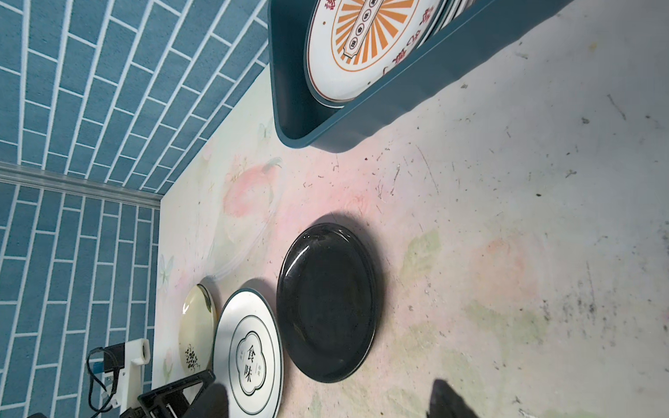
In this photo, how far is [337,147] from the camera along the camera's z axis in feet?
1.02

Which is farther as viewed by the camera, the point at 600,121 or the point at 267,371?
the point at 267,371

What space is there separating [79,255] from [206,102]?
491mm

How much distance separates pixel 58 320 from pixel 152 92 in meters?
0.52

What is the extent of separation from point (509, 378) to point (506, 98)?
18.8 centimetres

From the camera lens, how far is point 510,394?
19.8cm

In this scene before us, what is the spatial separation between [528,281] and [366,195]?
15.8 centimetres

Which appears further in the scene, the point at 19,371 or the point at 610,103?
the point at 19,371

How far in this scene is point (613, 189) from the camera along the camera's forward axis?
0.18m

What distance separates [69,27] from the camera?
0.43 m

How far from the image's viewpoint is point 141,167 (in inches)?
29.37

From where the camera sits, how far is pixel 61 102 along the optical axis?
0.54 m

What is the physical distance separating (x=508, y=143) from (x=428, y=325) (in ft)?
0.47

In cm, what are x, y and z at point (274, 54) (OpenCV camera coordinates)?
(-7.0, -16.7, 35.2)

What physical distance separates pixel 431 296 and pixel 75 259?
33.20 inches

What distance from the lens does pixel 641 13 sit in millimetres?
193

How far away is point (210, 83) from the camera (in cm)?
56.5

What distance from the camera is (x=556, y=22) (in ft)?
0.73

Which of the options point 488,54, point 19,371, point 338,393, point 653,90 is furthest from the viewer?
point 19,371

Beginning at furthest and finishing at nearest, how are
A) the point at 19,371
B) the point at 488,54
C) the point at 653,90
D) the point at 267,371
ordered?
1. the point at 19,371
2. the point at 267,371
3. the point at 488,54
4. the point at 653,90

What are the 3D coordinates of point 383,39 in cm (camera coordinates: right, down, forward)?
(4.4, -14.6, 28.7)

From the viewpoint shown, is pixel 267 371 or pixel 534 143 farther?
pixel 267 371

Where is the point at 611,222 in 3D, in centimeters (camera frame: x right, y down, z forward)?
(16.2, 0.7, 18.2)
